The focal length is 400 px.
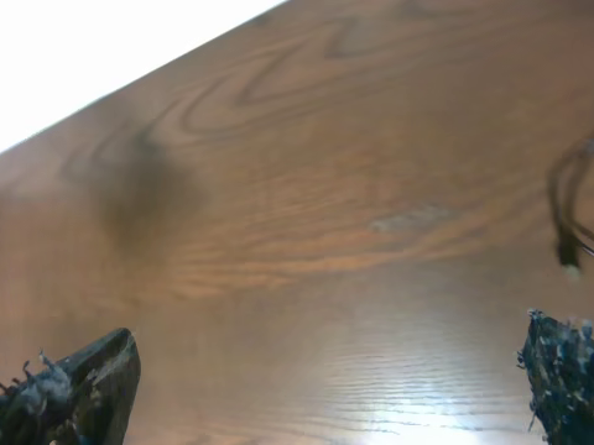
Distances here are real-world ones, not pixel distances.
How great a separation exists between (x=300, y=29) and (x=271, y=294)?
0.33 m

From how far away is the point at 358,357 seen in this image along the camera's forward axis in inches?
16.92

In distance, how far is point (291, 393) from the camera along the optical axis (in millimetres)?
468

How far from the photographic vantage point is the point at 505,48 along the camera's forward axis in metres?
0.38

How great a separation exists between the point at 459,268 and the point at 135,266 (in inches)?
18.37

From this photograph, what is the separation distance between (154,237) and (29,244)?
0.33 meters

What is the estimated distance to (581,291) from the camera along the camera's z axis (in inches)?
13.03

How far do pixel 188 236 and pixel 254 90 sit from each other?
218 millimetres

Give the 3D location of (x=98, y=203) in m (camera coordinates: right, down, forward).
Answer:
(-0.325, -0.032, 0.677)

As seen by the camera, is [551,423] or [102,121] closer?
[551,423]

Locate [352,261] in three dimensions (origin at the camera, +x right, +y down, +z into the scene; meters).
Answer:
(0.061, 0.043, 0.442)

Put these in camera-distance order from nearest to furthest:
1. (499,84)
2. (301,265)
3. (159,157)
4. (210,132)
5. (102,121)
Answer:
(499,84)
(301,265)
(210,132)
(159,157)
(102,121)

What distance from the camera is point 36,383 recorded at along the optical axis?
0.238 ft

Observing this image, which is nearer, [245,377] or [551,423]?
[551,423]

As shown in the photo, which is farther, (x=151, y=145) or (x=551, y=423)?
(x=151, y=145)

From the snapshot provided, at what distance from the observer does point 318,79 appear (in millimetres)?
482

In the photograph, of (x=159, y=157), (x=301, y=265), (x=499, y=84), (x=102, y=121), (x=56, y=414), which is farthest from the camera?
(x=102, y=121)

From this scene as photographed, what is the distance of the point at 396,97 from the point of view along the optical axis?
430mm

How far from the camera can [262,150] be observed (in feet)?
1.69

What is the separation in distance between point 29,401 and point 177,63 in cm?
61.6

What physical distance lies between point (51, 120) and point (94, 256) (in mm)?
272

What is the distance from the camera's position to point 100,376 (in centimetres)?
8.5

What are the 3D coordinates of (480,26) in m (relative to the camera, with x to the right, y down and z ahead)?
(0.185, -0.197, 0.390)
